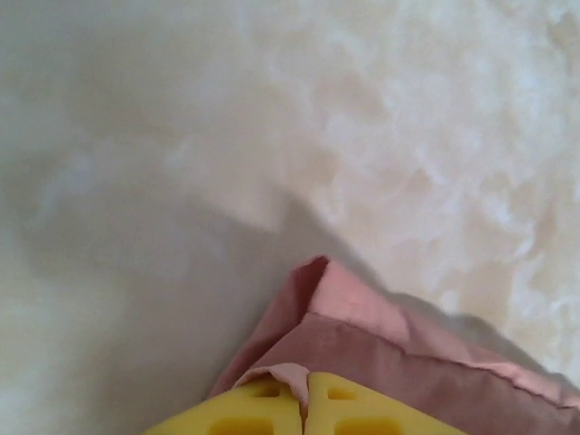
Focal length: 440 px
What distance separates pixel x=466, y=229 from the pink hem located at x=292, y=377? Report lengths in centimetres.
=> 13.6
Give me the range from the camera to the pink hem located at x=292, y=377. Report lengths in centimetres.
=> 8.4
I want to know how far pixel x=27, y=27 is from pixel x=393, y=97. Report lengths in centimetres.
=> 12.0
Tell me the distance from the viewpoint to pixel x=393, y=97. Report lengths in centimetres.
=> 17.0
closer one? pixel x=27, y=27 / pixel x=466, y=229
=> pixel x=27, y=27
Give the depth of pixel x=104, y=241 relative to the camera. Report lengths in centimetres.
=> 12.0
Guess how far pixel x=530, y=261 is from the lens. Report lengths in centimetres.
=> 21.7
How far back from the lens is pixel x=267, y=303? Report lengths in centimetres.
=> 14.4
